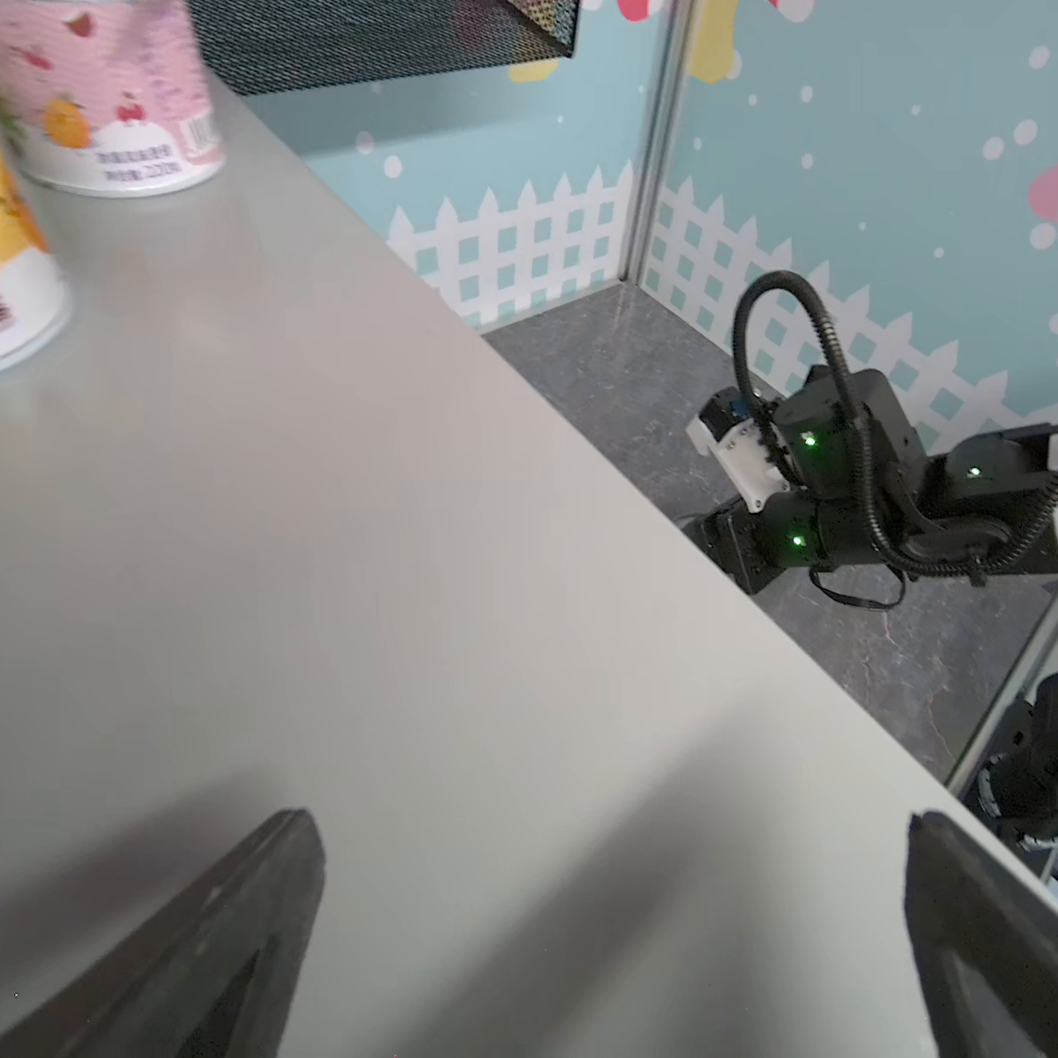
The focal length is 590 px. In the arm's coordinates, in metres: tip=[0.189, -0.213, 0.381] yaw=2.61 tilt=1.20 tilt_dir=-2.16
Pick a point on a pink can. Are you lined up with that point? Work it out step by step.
Pink can: pixel (93, 75)
Where the gripper would land if lowered straight down: (580, 891)
Gap right in the picture ≈ -0.181 m
Gap up in the picture ≈ 0.219 m
Picture right, in the arm's axes = (cos(yaw), sin(yaw)) = (cos(2.61), sin(2.61)) = (-0.862, 0.507)
Picture up, in the arm's axes = (-sin(yaw), cos(yaw)) = (-0.507, -0.862)
Move = gap right × picture right + gap up × picture up = -0.181 × (-0.862, 0.507) + 0.219 × (-0.507, -0.862) = (0.045, -0.281) m
Target = tip + move = (0.189, -0.213) + (0.045, -0.281) = (0.234, -0.494) m
Distance to move = √(0.045² + (-0.281)²) = 0.285 m
Lined up (within 0.02 m)? 0.285 ≥ 0.02, so no
